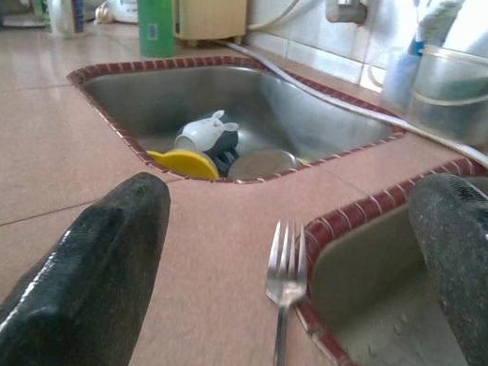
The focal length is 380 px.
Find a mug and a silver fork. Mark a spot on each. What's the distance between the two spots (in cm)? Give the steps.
Mug: at (63, 10), depth ≈ 68.9 cm
Silver fork: at (288, 274), depth ≈ 22.1 cm
Offset in the image plane ≈ 51.9 cm
Depth offset = 68.9 − 22.1 = 46.8 cm
Total distance = √(offset in the image plane² + depth offset²) = √(51.9² + 46.8²) = 69.9 cm
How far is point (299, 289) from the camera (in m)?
0.21
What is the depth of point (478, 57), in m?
0.42
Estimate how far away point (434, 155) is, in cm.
39.4
